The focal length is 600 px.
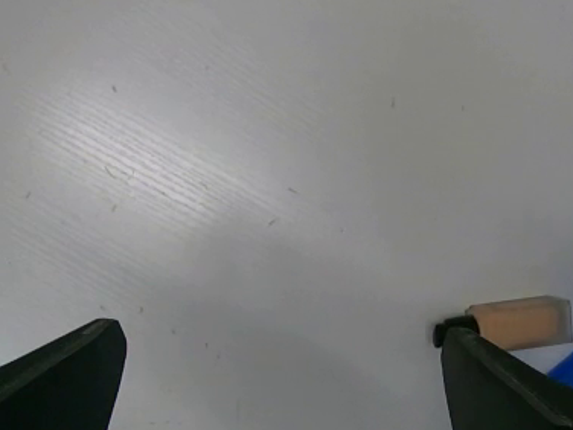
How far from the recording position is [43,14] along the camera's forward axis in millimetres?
414

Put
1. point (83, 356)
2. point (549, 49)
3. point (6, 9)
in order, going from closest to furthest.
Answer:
point (83, 356), point (6, 9), point (549, 49)

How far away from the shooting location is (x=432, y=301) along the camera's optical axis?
1.435 ft

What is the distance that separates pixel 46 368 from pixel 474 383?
3.30 inches

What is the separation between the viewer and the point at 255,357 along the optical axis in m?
0.424

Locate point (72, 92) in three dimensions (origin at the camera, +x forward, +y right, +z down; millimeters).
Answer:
(415, -144, -82)

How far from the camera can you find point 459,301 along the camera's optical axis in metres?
0.439

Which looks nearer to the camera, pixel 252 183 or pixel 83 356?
pixel 83 356

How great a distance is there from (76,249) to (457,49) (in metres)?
0.305

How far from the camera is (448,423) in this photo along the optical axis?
0.437m

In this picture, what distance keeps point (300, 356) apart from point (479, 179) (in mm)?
185

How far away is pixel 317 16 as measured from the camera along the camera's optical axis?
432 millimetres

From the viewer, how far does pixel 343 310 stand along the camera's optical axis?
16.96 inches

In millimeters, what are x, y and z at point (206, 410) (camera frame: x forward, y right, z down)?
(420, -57, 141)

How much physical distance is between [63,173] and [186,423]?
0.636 feet

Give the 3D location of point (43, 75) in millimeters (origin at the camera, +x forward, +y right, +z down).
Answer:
(414, -163, -92)

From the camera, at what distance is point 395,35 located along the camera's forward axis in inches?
17.21

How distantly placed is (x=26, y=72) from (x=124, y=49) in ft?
0.217

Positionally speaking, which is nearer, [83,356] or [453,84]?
[83,356]

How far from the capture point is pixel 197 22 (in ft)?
1.391

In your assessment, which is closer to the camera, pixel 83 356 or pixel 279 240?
pixel 83 356

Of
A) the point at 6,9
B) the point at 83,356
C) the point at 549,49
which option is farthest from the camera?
the point at 549,49

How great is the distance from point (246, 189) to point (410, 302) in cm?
14.5
